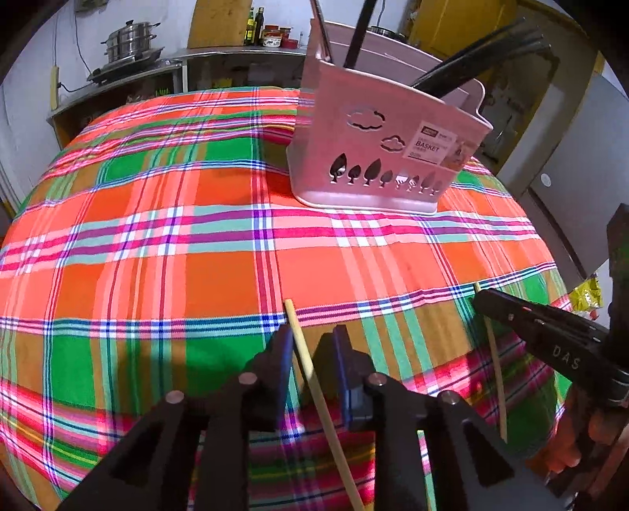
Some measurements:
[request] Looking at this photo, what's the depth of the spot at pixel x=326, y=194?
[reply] 18.0 cm
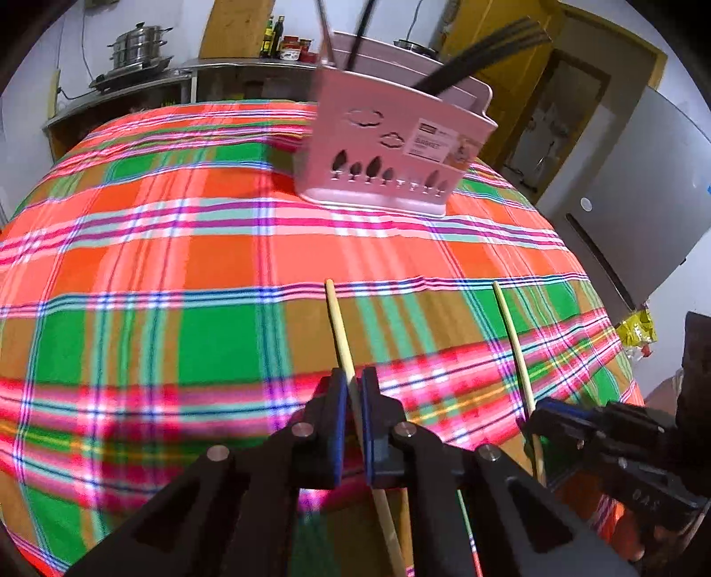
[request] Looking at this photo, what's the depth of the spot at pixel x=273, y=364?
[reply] 12.4 cm
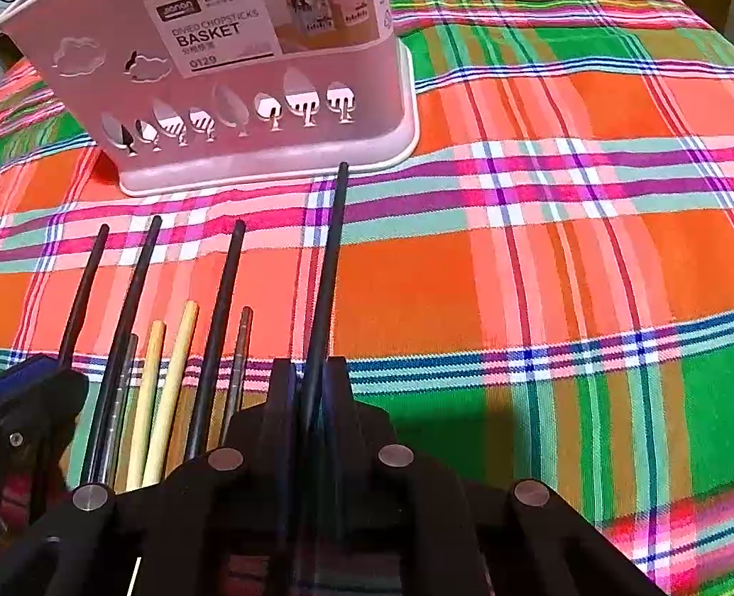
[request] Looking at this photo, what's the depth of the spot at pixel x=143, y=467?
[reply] 12.0 cm
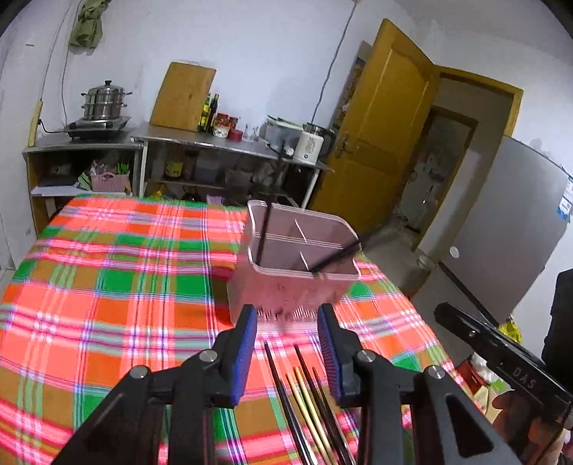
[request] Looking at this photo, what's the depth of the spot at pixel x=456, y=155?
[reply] 267.0 cm
